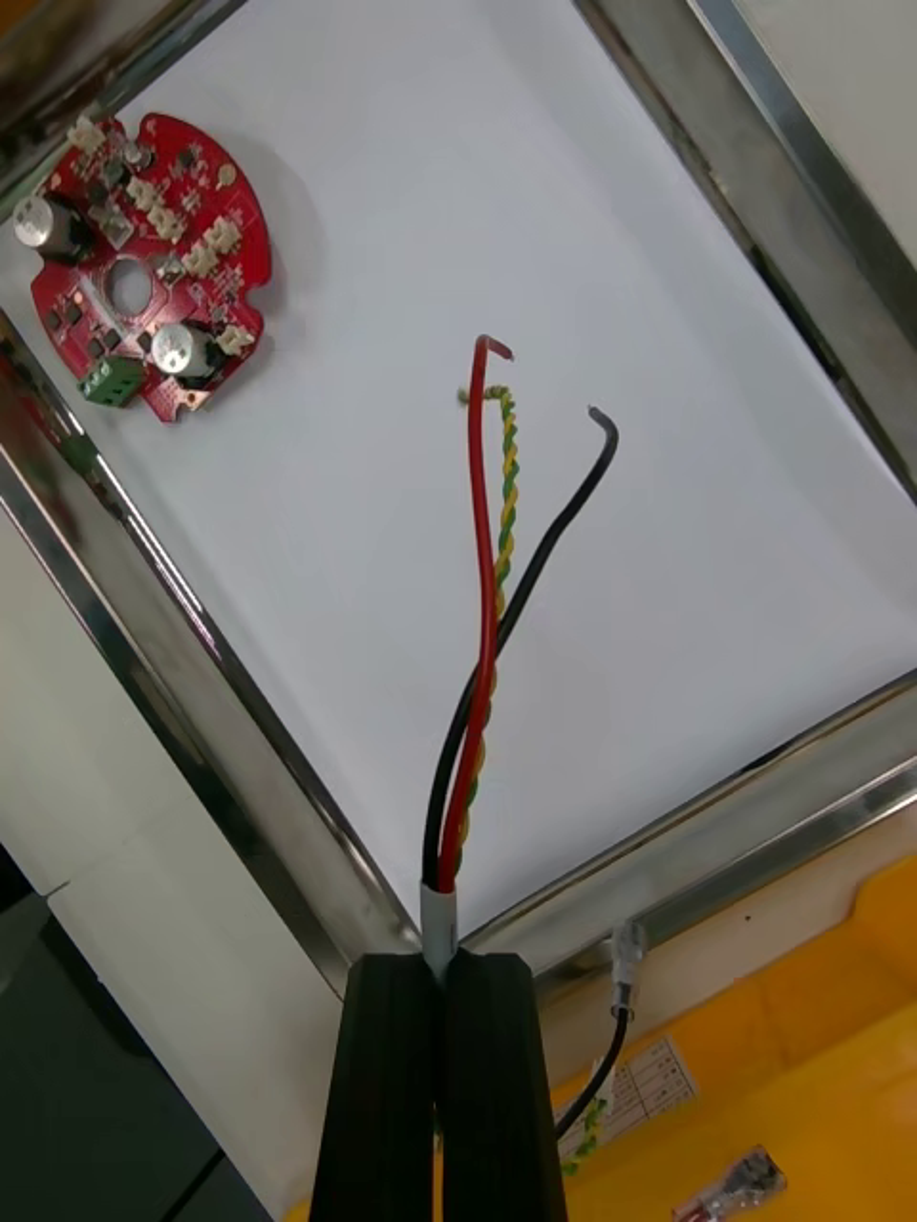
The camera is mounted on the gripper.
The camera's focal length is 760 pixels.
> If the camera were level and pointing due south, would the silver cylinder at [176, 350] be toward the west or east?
East
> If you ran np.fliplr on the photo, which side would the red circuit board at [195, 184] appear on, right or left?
Right
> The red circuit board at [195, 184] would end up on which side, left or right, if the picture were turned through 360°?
Left
